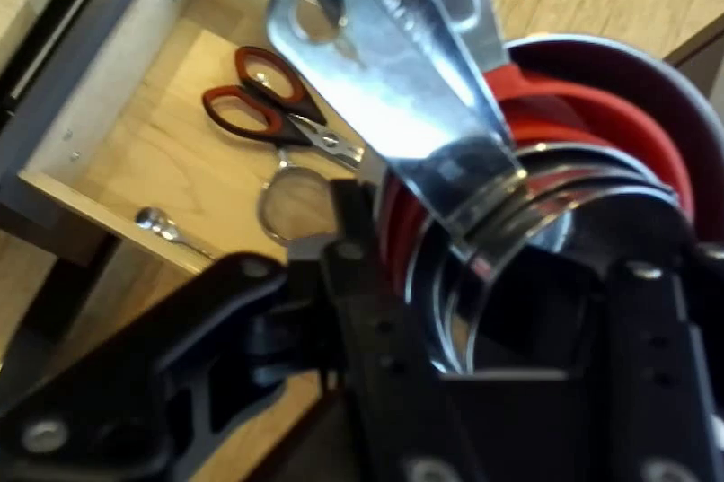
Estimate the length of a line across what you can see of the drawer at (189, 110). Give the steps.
True size ≈ 22.6 cm
Edge pixels: (67, 32), (276, 166)
Apparent size = √((276 - 67)² + (166 - 32)²) = 248 px
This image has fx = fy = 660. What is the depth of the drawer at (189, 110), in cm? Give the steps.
Depth = focal length · true size / apparent size = 660 · 22.6 / 248 = 60.1 cm
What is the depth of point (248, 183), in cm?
63.2
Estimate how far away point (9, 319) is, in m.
1.16
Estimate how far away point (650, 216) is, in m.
0.13
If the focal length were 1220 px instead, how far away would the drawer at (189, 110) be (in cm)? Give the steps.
Depth = focal length · true size / apparent size = 1220 · 22.6 / 248 = 111.2 cm
